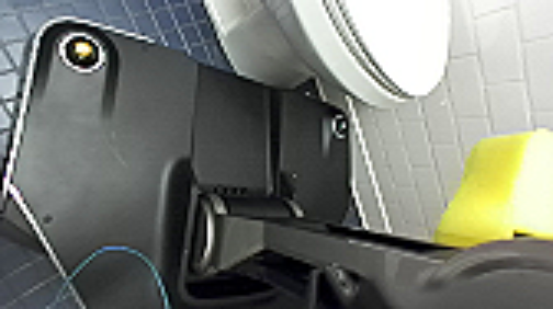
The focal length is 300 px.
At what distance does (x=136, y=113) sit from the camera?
451 mm

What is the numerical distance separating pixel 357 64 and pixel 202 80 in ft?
0.930

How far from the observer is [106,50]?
43.3 cm

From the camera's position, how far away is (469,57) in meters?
0.689

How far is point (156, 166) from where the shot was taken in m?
0.459

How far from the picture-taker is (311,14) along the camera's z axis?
496mm

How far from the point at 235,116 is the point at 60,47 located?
288 mm

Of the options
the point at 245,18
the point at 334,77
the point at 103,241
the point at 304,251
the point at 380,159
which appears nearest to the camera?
the point at 304,251

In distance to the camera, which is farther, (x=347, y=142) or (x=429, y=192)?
(x=429, y=192)

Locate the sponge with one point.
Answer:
(501, 192)

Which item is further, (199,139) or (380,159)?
(380,159)

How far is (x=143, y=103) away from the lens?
0.457 metres

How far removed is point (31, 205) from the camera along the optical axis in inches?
14.47

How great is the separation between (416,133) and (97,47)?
2.732ft

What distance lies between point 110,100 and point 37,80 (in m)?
0.086

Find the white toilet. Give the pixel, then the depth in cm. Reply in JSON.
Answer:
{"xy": [271, 37], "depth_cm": 71.7}

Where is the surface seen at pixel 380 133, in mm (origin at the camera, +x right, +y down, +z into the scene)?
(362, -100, 992)

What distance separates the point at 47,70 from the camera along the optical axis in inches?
15.41

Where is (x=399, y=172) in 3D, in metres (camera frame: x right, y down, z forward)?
(0.433, 0.034, 1.000)
